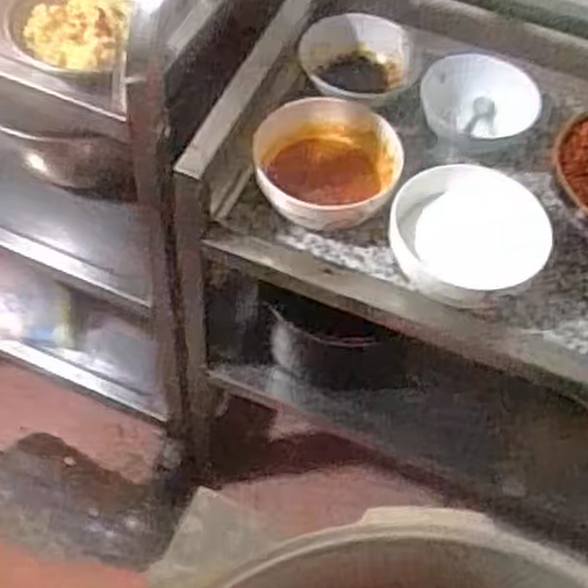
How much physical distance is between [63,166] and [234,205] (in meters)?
0.26

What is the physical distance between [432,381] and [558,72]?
40.0cm

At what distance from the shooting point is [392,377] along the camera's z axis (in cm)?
103.3

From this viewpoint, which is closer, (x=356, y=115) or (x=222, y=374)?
(x=356, y=115)

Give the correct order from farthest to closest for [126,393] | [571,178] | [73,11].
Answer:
1. [126,393]
2. [571,178]
3. [73,11]

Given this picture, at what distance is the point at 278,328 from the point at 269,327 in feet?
0.04

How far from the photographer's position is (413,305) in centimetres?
82.9

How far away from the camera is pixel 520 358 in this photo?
2.703ft

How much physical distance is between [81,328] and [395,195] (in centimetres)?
63.9

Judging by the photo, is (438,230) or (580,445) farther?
(580,445)

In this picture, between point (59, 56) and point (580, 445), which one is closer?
point (59, 56)

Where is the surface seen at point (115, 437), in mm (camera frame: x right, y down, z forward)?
(-295, 237, 1449)

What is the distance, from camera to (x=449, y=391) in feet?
3.37

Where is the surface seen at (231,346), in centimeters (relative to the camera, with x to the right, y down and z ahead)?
(-7.6, 6.4, 105.8)

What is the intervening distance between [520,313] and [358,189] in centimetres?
19.6

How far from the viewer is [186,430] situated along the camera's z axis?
4.448ft

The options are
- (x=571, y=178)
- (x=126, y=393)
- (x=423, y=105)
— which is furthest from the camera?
(x=126, y=393)

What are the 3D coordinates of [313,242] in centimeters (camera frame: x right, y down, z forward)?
(1.9, -5.2, 86.5)

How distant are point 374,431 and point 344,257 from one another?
0.30 meters

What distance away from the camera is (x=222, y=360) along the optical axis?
107.8 cm

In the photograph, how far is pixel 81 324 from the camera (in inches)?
51.70

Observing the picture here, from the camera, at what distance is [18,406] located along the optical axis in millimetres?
1474

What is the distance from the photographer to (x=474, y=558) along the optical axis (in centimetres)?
51.3
